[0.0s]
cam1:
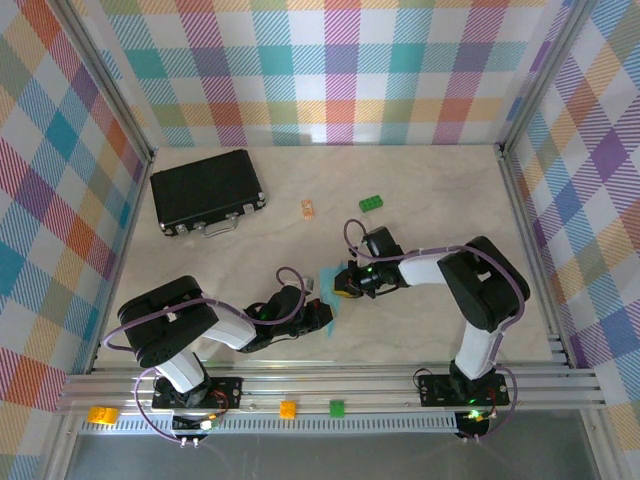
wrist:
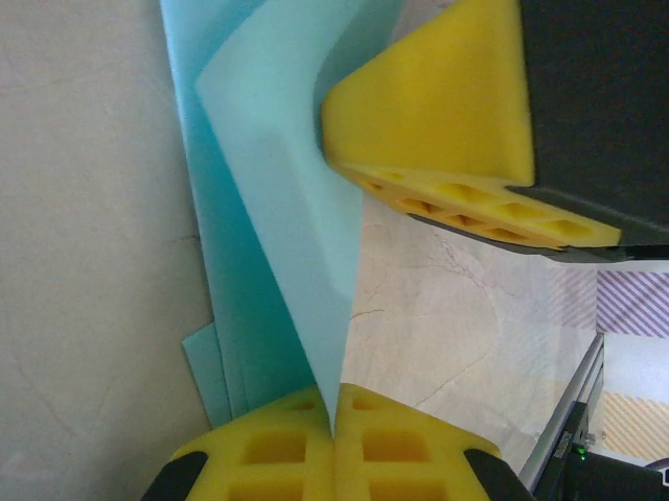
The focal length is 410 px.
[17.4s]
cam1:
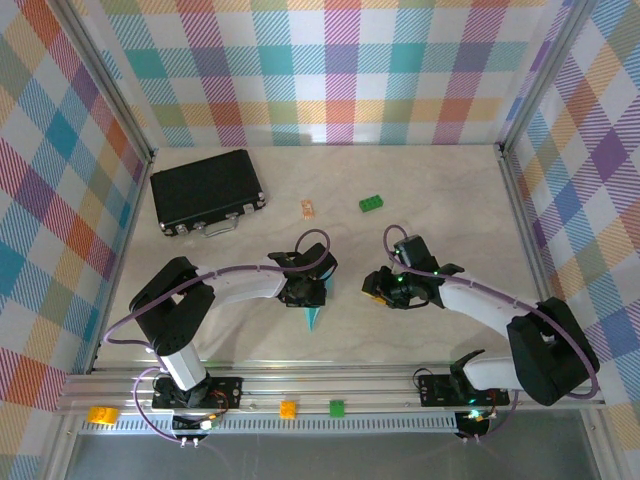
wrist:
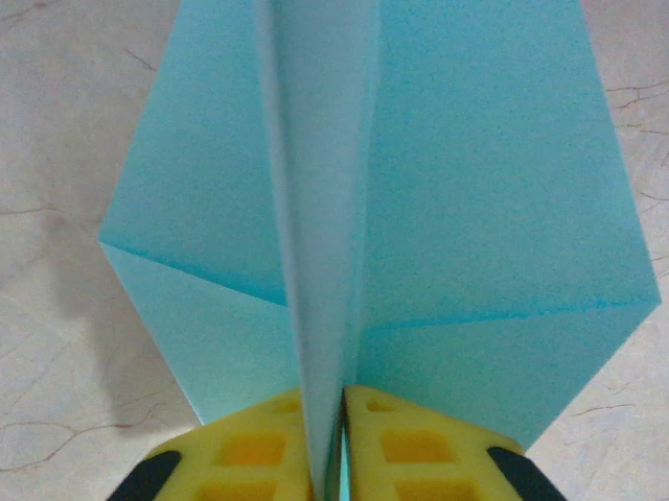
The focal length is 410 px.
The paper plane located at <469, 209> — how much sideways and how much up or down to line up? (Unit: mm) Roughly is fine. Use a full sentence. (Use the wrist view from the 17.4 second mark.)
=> In its own frame, the gripper should go toward the paper plane located at <469, 209> by 29 millimeters right and 42 millimeters up.
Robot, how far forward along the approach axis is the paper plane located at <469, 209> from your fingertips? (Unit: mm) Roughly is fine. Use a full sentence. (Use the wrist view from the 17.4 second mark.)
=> Projected onto the approach axis, the distance from the fingertips to the paper plane located at <469, 209> comes to 15 millimeters.
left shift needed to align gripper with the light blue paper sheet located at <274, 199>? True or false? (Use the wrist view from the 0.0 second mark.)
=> True
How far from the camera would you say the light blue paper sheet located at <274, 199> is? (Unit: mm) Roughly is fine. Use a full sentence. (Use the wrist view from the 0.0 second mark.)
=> Along the camera's viewing axis, the light blue paper sheet located at <274, 199> is 88 millimeters out.
